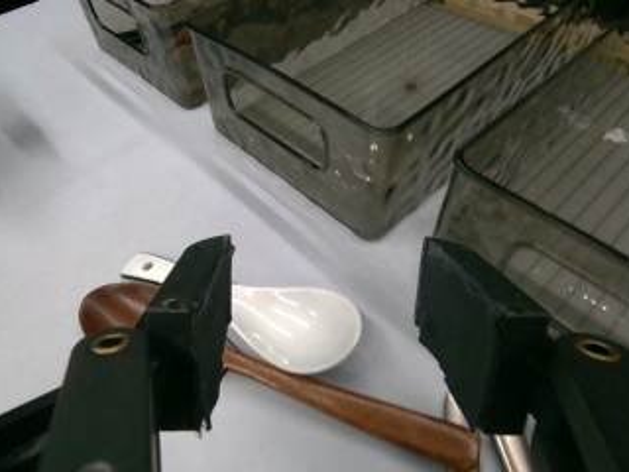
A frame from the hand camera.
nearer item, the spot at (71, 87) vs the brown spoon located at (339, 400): the brown spoon located at (339, 400)
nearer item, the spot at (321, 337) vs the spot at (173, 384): the spot at (173, 384)
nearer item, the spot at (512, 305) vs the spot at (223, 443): the spot at (512, 305)
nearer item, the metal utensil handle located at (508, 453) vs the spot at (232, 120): the metal utensil handle located at (508, 453)
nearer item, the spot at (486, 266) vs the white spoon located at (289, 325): the spot at (486, 266)
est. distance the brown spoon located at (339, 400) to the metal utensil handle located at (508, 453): 6.7 cm
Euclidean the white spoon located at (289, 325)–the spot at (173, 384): 12.5 cm
